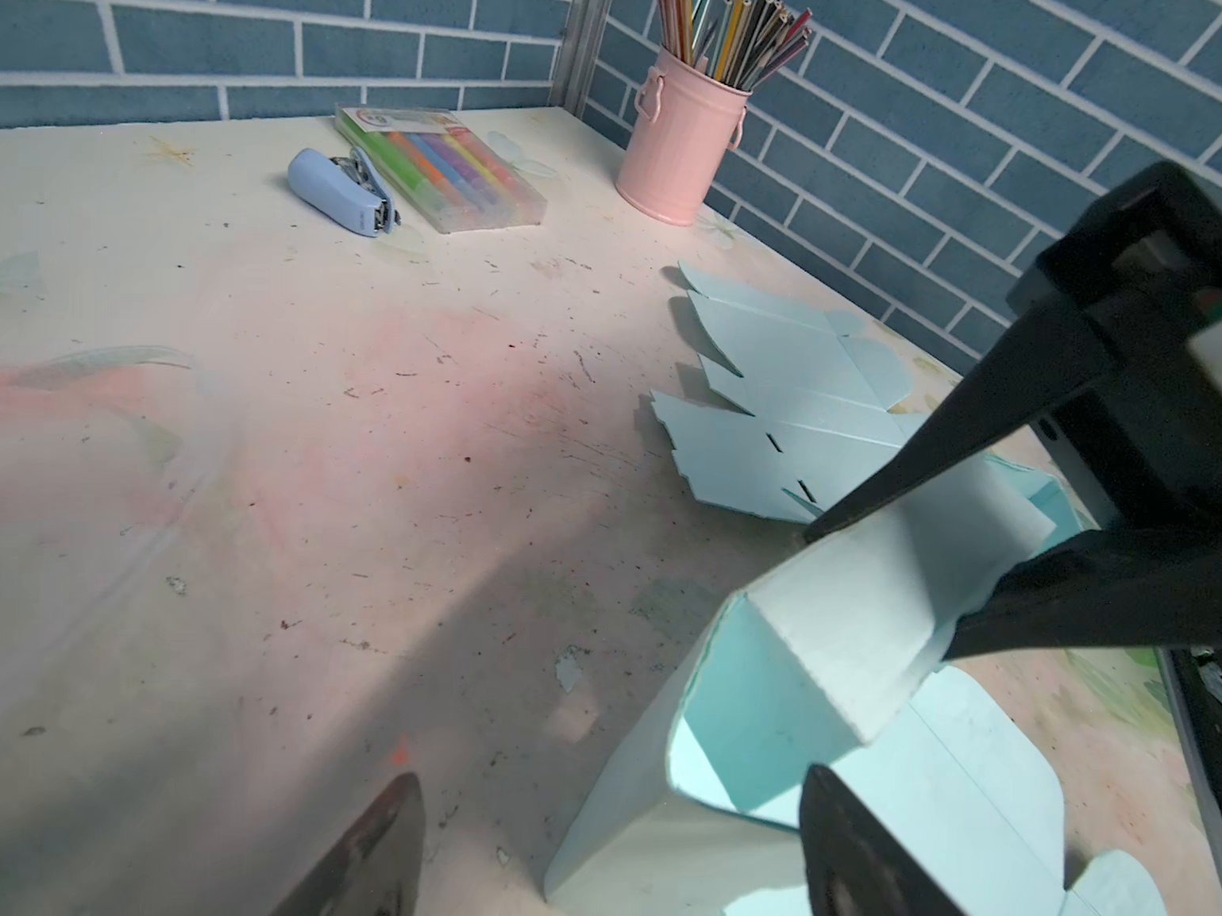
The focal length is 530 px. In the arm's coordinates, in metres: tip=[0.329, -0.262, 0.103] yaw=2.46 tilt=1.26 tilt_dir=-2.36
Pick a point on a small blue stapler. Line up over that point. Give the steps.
Small blue stapler: pixel (339, 186)
Where the gripper would land: (495, 897)
Gap right in the picture ≈ -0.149 m
Gap up in the picture ≈ 0.325 m
Picture right, in the arm's axes = (cos(yaw), sin(yaw)) = (cos(2.46), sin(2.46)) = (-0.777, 0.630)
Picture up, in the arm's axes = (-sin(yaw), cos(yaw)) = (-0.630, -0.777)
Move = gap right · picture right + gap up · picture up = -0.149 · (-0.777, 0.630) + 0.325 · (-0.630, -0.777) = (-0.089, -0.346) m
New position = tip + move = (0.329, -0.262) + (-0.089, -0.346) = (0.240, -0.608) m
Length of the move = √((-0.089)² + (-0.346)²) = 0.357 m
Lined up to begin with (within 0.02 m)? 0.357 ≥ 0.02, so no
